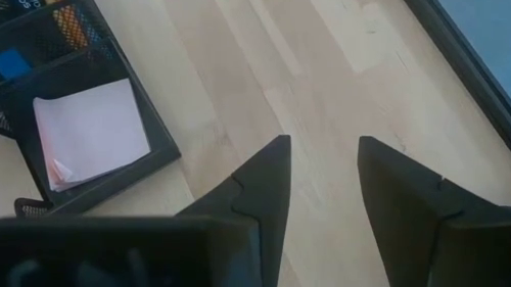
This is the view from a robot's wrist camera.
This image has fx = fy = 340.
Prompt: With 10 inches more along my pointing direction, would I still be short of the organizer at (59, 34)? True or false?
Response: False

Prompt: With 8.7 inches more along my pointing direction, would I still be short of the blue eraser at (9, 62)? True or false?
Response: False

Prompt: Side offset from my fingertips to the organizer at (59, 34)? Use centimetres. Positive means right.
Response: -18.8

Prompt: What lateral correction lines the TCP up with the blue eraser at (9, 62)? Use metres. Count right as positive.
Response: -0.242

